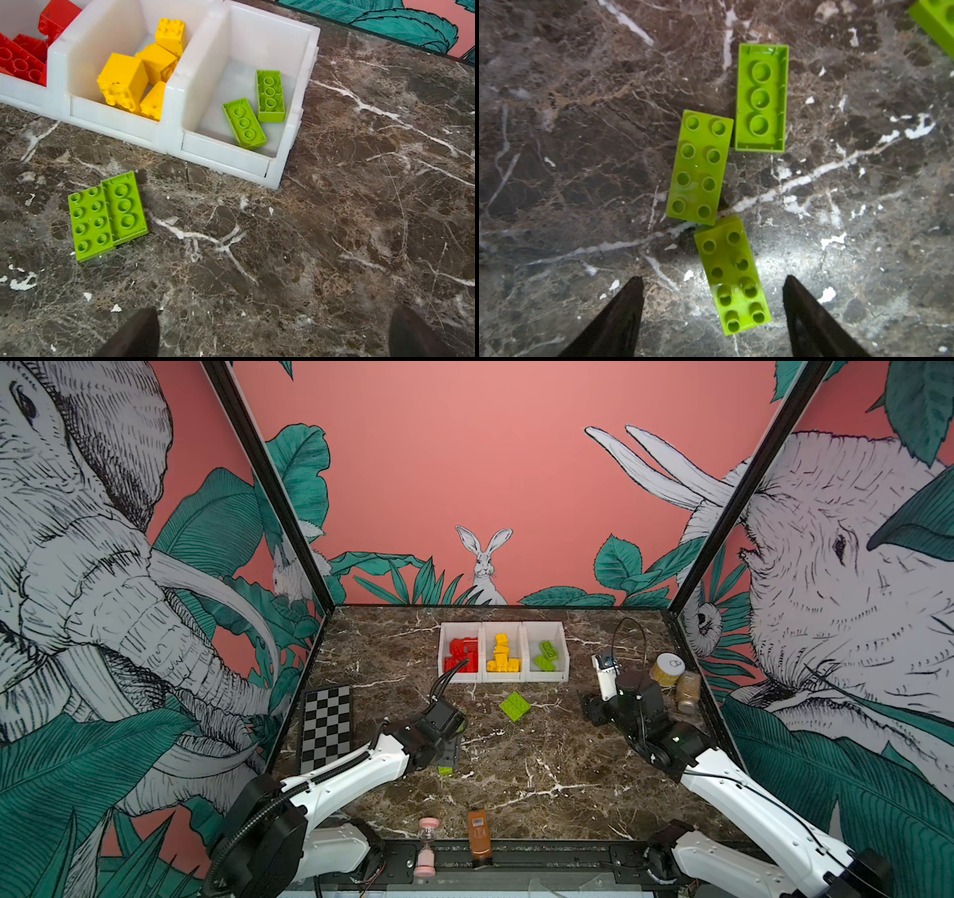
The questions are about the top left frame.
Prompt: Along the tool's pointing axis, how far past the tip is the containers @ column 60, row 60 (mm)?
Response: 239

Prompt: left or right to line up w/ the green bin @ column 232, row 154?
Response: left

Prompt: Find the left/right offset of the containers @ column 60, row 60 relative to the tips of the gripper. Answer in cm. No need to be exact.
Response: left: 20

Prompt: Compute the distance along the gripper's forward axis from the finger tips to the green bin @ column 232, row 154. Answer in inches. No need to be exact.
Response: 8

